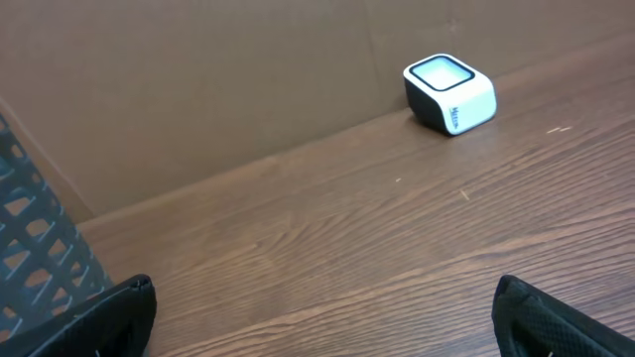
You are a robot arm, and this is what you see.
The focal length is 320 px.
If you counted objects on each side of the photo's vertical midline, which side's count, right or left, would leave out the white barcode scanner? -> Left
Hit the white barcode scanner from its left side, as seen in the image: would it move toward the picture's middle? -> No
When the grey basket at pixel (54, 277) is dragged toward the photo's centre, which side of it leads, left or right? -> Right
